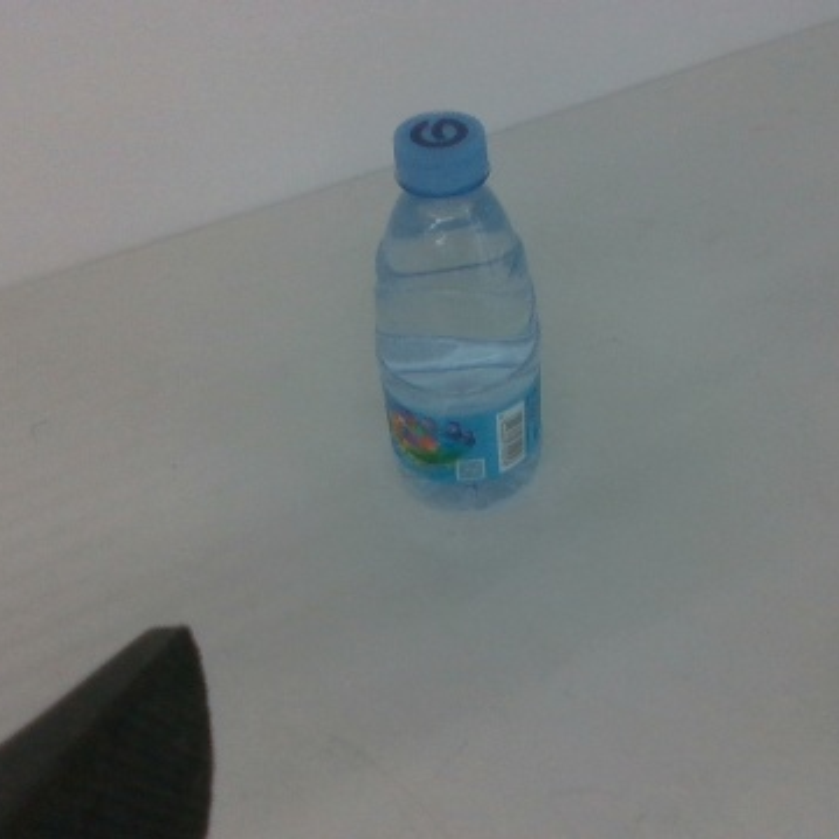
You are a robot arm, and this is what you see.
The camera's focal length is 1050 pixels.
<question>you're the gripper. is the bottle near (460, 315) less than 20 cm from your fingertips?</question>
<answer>No</answer>
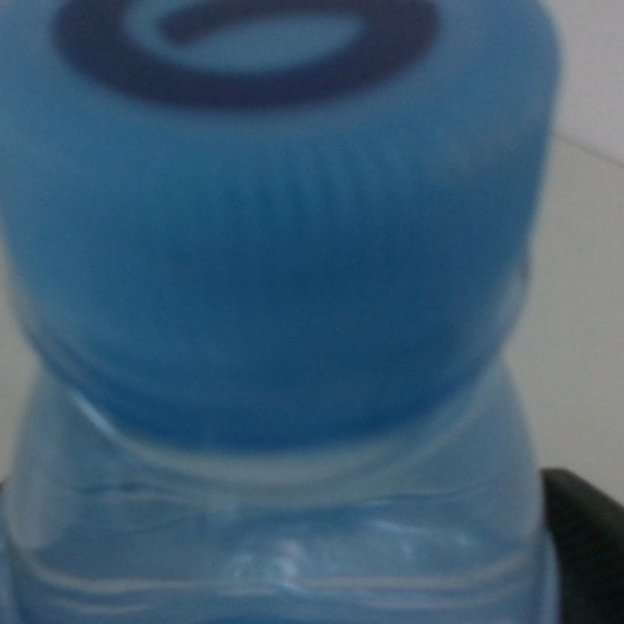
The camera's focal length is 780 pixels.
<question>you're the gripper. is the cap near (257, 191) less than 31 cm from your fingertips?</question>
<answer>Yes</answer>
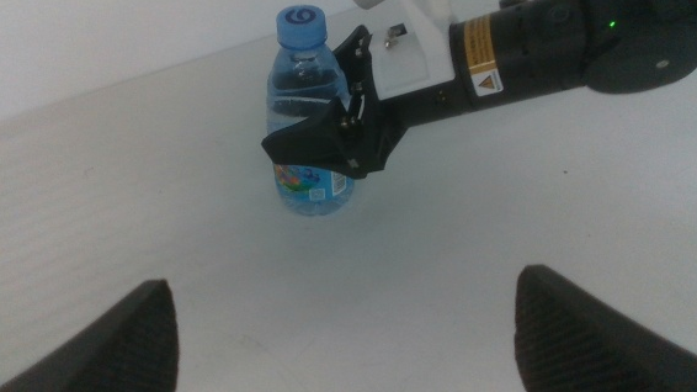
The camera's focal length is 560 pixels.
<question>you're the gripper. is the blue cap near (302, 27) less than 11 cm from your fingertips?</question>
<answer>No</answer>
